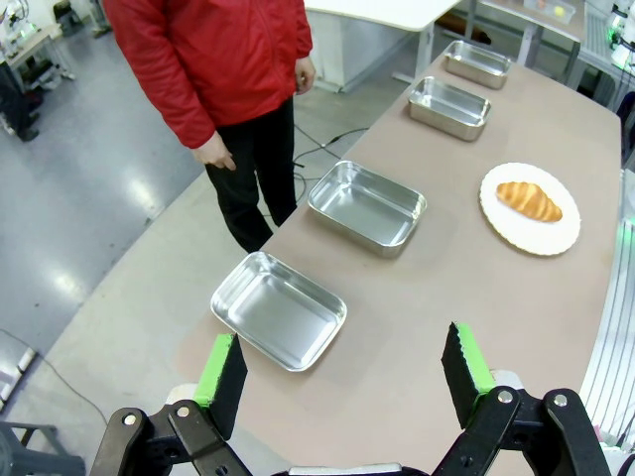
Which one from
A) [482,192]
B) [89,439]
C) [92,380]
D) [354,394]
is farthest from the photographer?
[92,380]

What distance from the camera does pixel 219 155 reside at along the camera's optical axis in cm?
82.4

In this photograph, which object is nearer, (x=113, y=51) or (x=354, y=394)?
(x=354, y=394)

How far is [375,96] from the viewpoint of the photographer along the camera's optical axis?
2.252 m

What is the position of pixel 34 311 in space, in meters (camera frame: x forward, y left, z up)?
(1.606, 1.651, -0.399)

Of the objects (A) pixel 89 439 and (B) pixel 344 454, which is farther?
(A) pixel 89 439

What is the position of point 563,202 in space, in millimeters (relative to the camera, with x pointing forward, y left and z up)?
(617, -503, 83)

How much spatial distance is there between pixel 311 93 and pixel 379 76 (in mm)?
525

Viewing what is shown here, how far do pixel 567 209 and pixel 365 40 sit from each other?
2.069 metres

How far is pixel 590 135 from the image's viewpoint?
73.4 centimetres

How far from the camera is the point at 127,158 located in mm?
2176

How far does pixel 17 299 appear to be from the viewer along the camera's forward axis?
5.427 ft

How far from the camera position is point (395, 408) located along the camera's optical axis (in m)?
0.471

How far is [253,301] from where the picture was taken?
0.567m

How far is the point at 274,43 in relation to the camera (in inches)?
29.51

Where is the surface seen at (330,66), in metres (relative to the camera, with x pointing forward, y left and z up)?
(2.195, -0.086, 1.171)

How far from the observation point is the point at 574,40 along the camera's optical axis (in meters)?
1.220

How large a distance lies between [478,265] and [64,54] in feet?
18.359

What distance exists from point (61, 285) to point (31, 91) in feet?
10.049

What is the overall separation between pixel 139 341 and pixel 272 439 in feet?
4.292

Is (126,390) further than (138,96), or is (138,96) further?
(138,96)

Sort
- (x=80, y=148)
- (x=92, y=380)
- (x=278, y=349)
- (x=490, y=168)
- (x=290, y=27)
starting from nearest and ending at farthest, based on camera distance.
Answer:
(x=278, y=349), (x=490, y=168), (x=290, y=27), (x=92, y=380), (x=80, y=148)

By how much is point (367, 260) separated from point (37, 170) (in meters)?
3.002
